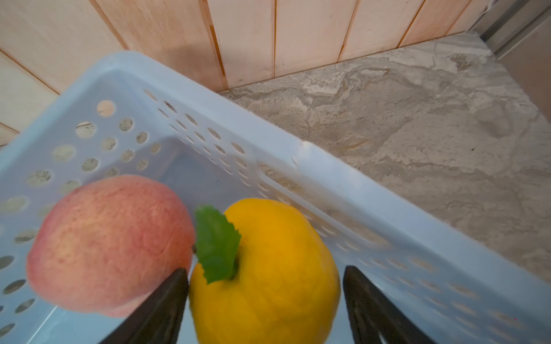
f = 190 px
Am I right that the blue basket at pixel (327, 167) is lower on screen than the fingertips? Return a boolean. false
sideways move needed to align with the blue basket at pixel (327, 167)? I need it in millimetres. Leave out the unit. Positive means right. +24
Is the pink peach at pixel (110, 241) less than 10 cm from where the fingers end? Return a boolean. true
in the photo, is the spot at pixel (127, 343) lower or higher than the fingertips lower
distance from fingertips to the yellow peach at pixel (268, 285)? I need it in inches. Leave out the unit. 1.2
